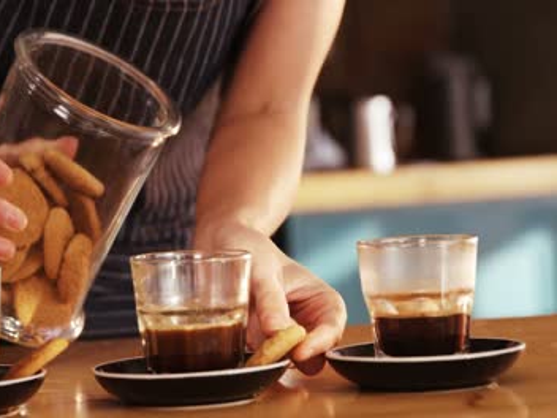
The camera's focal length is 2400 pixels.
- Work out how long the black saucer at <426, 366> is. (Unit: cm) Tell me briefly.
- Roughly 13 centimetres at its longest.
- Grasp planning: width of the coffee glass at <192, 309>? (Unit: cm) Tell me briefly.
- roughly 8 centimetres
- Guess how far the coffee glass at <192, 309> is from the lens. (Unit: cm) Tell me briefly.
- Maybe 171 centimetres.
